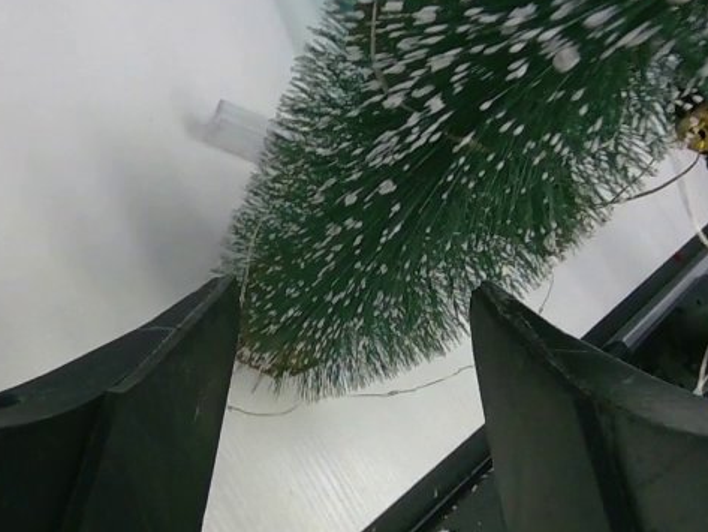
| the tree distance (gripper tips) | 4 centimeters |
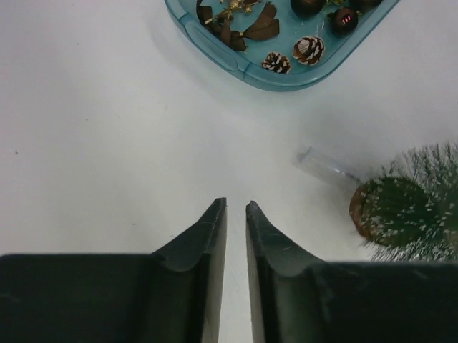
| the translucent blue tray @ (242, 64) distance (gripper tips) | 22 centimeters |
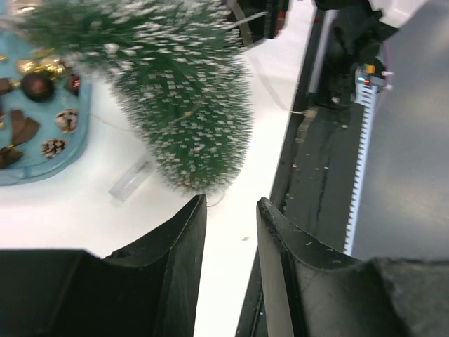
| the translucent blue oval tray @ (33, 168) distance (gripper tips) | 34 centimeters |
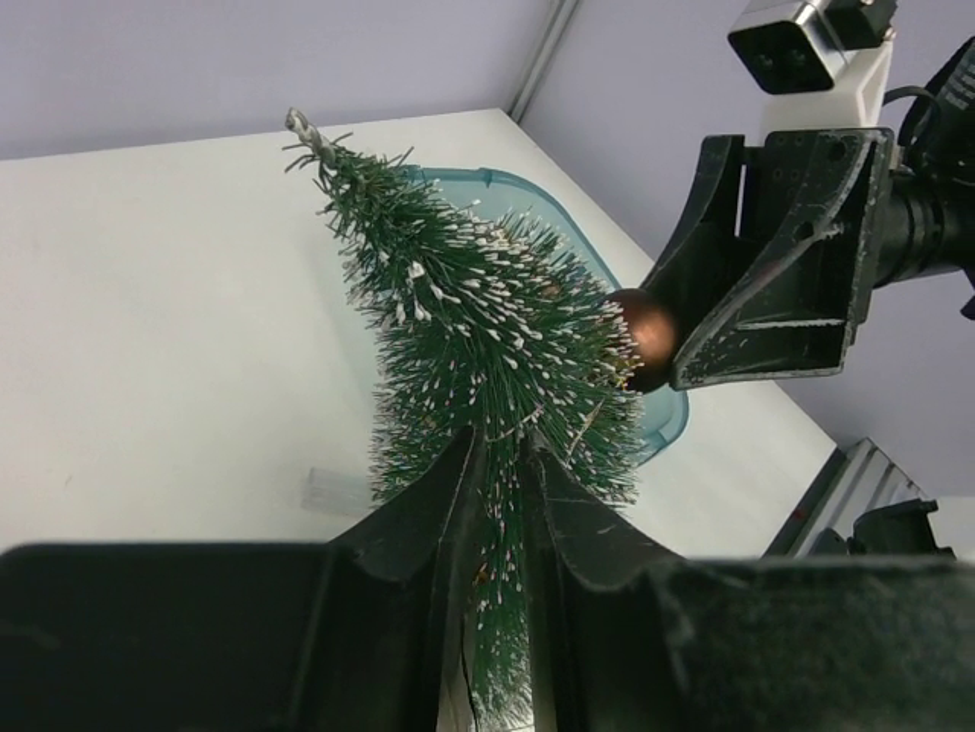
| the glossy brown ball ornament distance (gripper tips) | 12 centimeters |
